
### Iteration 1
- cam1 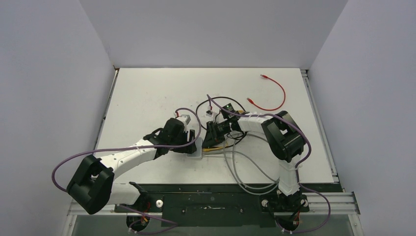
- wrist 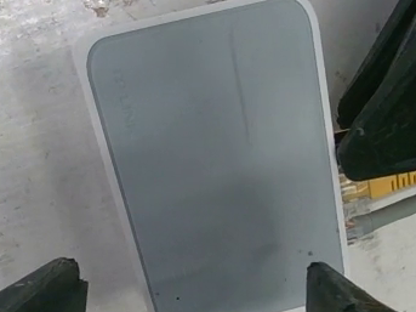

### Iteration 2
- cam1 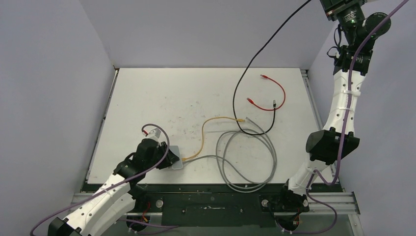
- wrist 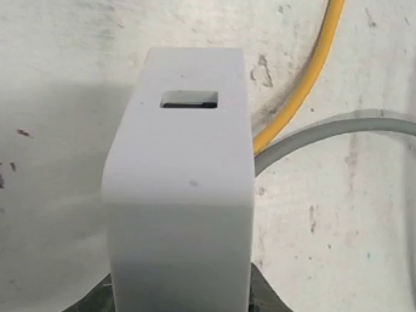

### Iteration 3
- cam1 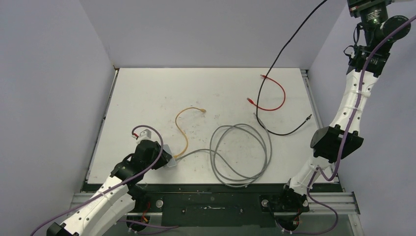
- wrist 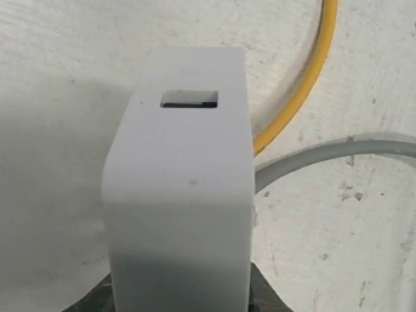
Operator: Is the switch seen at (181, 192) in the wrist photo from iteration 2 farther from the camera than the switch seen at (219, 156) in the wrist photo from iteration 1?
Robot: No
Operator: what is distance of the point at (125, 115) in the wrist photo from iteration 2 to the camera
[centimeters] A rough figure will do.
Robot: Approx. 9 cm
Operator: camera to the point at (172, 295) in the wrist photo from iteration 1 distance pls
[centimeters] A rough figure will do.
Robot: Approx. 17 cm
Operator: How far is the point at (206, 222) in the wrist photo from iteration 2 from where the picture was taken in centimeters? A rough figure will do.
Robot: Approx. 8 cm
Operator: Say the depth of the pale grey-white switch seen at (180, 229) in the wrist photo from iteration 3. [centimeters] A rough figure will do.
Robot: Approx. 8 cm
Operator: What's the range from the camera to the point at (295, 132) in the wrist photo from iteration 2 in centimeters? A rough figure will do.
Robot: Approx. 25 cm
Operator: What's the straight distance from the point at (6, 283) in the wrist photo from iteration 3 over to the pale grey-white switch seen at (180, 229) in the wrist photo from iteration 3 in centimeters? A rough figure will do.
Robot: Approx. 13 cm
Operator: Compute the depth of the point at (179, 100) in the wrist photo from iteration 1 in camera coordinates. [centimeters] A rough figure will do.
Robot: Approx. 15 cm
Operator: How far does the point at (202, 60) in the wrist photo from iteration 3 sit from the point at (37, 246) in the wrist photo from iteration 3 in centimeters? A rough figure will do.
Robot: Approx. 10 cm
